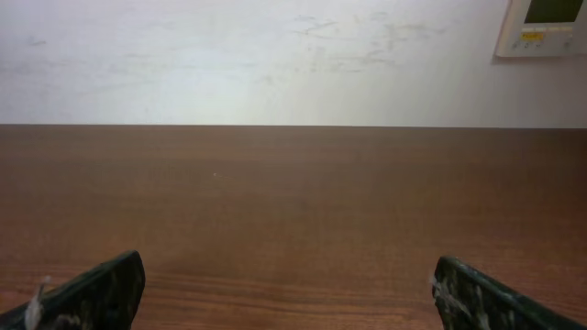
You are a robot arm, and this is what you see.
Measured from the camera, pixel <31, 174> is 48.0 cm away.
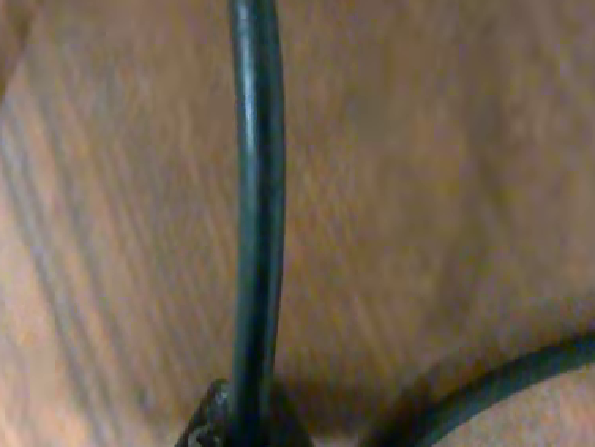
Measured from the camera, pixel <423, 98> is 11.0 cm away.
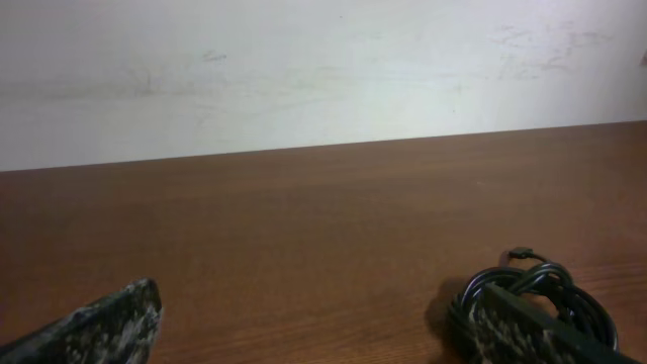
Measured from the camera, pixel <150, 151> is 58.7 cm away.
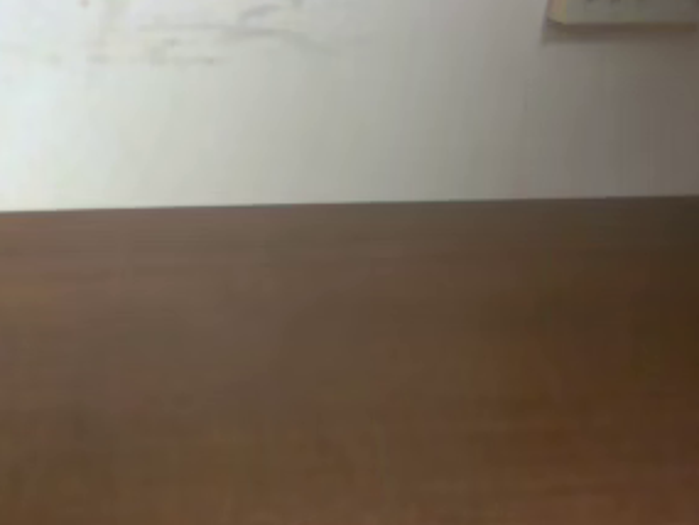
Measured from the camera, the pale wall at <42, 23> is 53.3 cm away.
